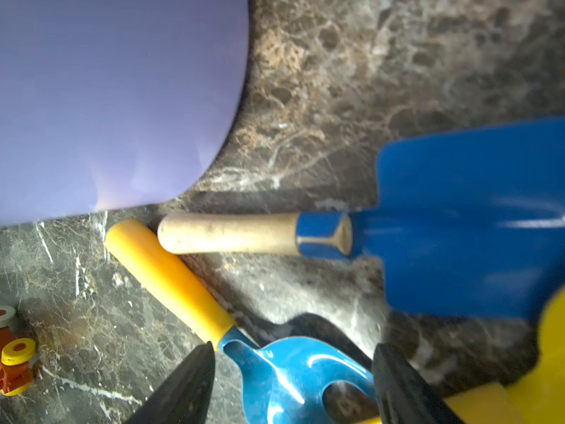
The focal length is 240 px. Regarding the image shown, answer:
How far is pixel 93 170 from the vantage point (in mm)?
84

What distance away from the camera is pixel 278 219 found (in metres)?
0.100

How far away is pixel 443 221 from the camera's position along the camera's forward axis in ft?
0.255

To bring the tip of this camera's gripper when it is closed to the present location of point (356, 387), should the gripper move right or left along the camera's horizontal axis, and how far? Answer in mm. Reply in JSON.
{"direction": "right", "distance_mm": 30}

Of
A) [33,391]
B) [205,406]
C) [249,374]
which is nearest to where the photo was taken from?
[205,406]

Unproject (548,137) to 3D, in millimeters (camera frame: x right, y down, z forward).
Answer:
(76, -20, 65)

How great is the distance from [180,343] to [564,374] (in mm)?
189

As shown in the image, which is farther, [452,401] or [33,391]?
[33,391]

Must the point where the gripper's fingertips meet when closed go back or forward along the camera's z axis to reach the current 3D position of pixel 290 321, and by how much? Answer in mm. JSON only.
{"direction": "forward", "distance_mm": 28}

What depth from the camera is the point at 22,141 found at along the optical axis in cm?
6.4

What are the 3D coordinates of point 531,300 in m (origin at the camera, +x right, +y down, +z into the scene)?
(0.080, 0.026, 0.072)

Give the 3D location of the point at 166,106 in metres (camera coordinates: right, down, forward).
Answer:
(-0.042, -0.036, 0.089)

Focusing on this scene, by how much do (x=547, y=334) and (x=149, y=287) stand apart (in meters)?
0.175

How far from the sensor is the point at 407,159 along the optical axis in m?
0.080

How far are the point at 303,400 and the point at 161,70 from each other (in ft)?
0.472

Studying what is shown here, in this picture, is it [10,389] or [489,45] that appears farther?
[10,389]

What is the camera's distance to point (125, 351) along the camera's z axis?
0.667ft

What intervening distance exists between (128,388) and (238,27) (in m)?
0.264

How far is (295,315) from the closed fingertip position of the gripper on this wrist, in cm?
2.7

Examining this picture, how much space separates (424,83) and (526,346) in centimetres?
9.3

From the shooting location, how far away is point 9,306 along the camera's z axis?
33.0cm

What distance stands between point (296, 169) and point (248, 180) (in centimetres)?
2.9

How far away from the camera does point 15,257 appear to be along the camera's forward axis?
1.032 feet

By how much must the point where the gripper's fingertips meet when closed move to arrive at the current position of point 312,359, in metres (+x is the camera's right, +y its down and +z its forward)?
(0.010, 0.013, 0.017)

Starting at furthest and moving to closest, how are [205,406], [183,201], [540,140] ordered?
[183,201] → [205,406] → [540,140]

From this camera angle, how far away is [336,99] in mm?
103

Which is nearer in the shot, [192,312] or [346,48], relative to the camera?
[346,48]
